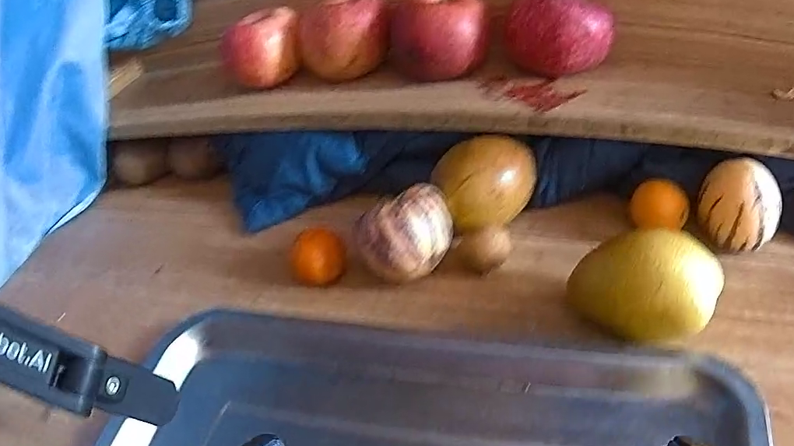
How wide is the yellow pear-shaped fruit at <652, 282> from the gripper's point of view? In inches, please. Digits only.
2.5

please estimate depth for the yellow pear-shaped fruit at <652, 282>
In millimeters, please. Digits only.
249

